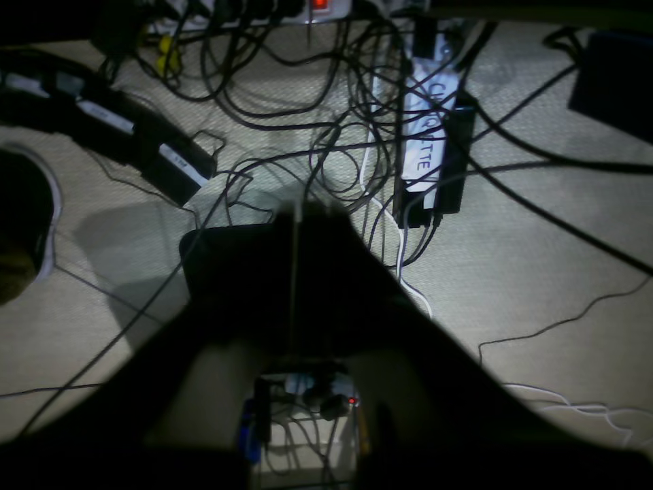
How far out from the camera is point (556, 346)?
877mm

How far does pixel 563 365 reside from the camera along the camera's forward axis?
908 millimetres

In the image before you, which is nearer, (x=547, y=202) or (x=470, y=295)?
(x=547, y=202)

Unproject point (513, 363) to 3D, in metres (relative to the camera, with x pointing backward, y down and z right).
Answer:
(-0.907, 0.287, 0.450)

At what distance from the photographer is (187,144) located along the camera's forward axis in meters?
0.60

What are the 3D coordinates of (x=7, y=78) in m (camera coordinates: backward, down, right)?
(-0.526, -0.247, -0.475)

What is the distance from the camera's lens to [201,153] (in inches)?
24.33

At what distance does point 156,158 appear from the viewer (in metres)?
0.59

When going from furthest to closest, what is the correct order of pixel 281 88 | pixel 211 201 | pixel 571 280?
pixel 571 280, pixel 211 201, pixel 281 88

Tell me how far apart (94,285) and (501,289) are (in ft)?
2.91

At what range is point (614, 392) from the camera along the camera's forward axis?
0.96 m

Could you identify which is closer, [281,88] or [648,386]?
[281,88]

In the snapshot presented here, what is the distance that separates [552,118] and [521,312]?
41.8 cm

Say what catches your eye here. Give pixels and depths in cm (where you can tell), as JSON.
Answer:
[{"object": "carpeted floor", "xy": [550, 271], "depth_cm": 77.8}, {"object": "power strip", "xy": [423, 136]}]

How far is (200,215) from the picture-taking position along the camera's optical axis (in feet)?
2.32

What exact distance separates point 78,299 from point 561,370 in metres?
1.15

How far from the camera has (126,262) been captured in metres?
0.77

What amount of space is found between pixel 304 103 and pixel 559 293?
660mm
